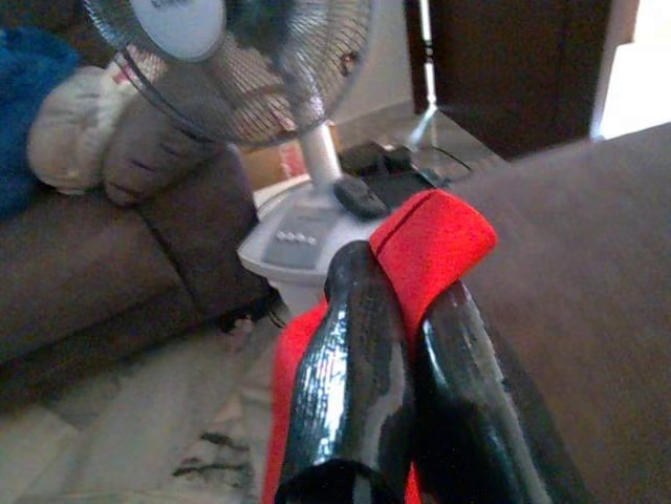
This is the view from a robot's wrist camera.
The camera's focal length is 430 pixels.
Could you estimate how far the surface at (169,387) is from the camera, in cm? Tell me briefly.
Looks like 99.1 cm.
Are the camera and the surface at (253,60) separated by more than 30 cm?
yes
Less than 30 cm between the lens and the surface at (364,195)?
no
